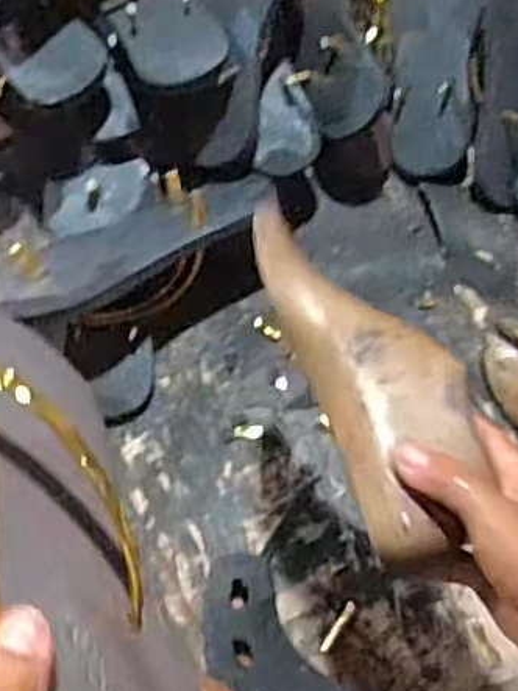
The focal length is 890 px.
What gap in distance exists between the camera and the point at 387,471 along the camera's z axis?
1.502 ft

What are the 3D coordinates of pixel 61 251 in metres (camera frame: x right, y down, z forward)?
(-0.146, -0.070, 0.691)

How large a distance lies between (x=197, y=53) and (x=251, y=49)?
0.056 m

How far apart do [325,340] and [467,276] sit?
30.2cm

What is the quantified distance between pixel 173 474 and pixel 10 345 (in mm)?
316

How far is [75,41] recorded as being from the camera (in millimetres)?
691

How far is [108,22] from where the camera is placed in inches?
27.93

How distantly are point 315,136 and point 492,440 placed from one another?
1.167 ft

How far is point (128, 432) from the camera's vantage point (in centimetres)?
70.1

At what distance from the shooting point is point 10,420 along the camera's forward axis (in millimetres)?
370

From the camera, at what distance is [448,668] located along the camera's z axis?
62.5cm

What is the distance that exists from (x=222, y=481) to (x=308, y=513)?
73mm

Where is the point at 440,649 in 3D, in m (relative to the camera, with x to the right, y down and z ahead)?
(0.132, 0.221, 0.630)

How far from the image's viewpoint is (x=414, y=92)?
781 mm

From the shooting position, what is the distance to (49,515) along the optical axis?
1.193 feet

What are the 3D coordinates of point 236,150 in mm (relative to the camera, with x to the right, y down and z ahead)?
(-16, -156, 723)

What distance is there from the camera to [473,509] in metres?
0.426

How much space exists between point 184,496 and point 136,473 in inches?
1.61
